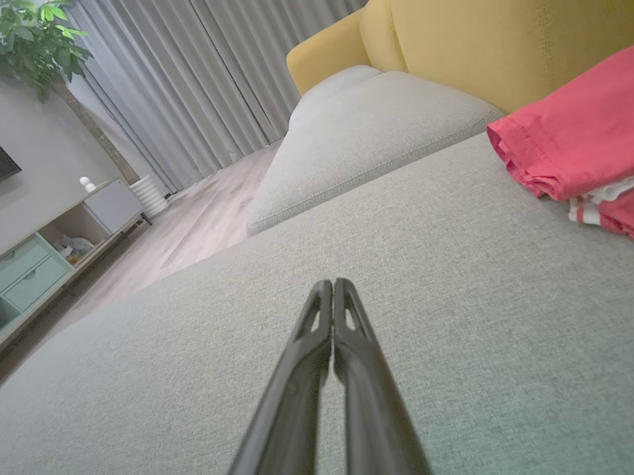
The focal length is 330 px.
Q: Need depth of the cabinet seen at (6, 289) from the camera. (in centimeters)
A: 176 cm
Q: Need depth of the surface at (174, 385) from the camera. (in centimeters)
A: 25 cm
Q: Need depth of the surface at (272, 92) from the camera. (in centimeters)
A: 346 cm
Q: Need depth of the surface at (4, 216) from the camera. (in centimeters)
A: 221 cm
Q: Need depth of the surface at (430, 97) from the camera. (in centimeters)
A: 73 cm
